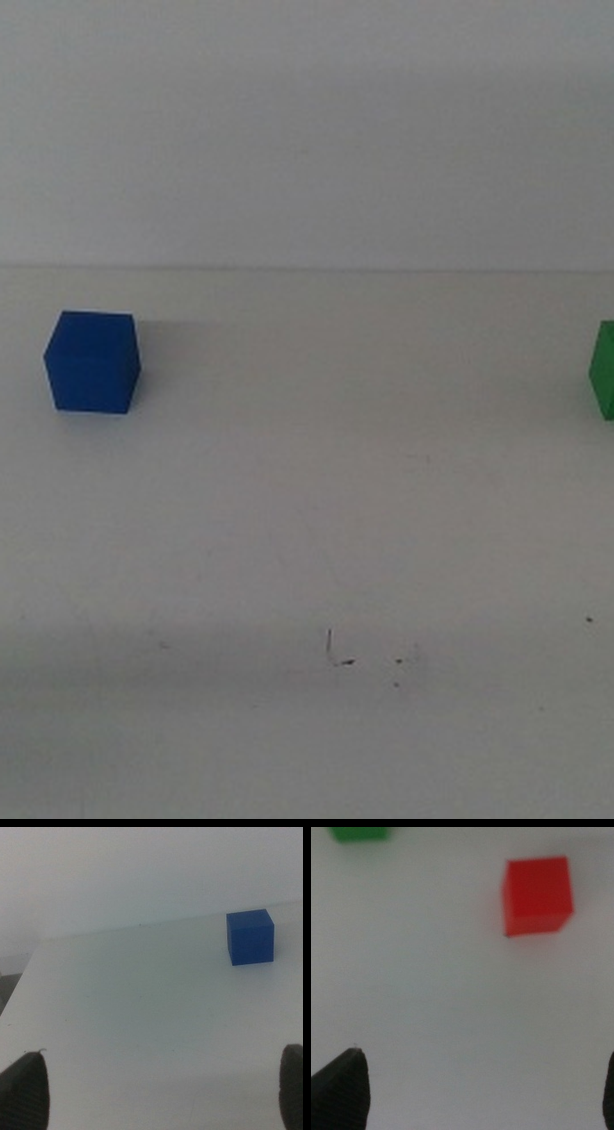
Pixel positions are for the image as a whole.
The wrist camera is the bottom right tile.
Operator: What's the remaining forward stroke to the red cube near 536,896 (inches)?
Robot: 8.2in.
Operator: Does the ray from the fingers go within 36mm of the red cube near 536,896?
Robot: No
